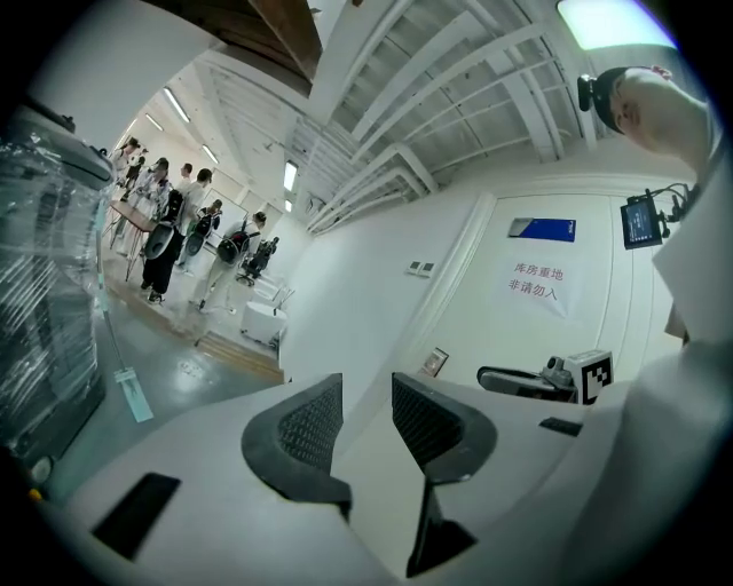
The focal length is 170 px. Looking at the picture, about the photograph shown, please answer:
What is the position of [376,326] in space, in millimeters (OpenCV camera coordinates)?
(67, 223, 1054)

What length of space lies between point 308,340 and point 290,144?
2.868m

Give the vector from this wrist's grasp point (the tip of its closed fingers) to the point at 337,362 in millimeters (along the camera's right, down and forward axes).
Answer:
(-207, 457, 1064)

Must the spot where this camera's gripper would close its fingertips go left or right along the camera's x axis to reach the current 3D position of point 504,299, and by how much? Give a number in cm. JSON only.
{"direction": "right", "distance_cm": 52.0}

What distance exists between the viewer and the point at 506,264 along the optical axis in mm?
604

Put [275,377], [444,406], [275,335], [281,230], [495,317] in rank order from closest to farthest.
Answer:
[444,406], [495,317], [275,377], [275,335], [281,230]

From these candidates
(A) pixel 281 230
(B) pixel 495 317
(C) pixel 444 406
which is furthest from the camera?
(A) pixel 281 230

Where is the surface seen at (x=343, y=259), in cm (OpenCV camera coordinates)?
(-29.5, -42.0, 226.6)

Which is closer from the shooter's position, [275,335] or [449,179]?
[449,179]

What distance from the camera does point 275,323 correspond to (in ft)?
8.403

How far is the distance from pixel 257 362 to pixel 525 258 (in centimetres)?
249.4

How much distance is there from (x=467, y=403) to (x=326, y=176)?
3308 mm

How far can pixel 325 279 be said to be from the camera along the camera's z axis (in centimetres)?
241.1

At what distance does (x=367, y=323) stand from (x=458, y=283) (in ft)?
2.075

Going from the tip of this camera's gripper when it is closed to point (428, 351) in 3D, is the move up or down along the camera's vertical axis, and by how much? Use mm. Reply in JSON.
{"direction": "down", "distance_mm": 213}

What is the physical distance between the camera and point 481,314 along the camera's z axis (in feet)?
1.986

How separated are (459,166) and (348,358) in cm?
181.0

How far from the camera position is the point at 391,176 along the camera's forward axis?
1440 millimetres

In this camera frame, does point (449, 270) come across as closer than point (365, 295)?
Yes

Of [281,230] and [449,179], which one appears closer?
[449,179]

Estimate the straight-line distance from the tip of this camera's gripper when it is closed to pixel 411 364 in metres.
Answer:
0.714

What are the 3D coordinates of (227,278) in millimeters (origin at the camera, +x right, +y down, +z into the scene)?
(-2066, -181, 2201)

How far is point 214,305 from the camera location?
2.284 metres

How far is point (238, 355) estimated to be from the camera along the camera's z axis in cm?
169.3

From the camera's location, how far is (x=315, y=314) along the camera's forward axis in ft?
6.682

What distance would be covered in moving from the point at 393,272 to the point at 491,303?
709mm

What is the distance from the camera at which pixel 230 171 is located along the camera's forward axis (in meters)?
3.586
